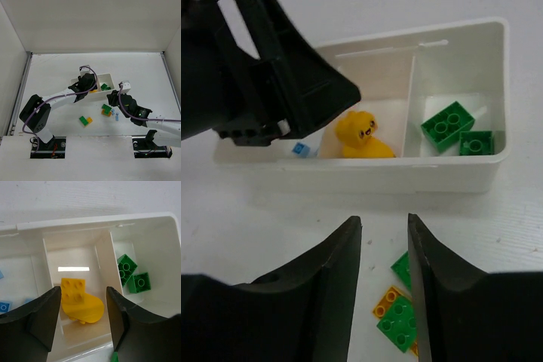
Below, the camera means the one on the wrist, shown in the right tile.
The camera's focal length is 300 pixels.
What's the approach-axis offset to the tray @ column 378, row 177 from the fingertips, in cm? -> 10.1 cm
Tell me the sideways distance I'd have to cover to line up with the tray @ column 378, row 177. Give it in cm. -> left: 0.9 cm
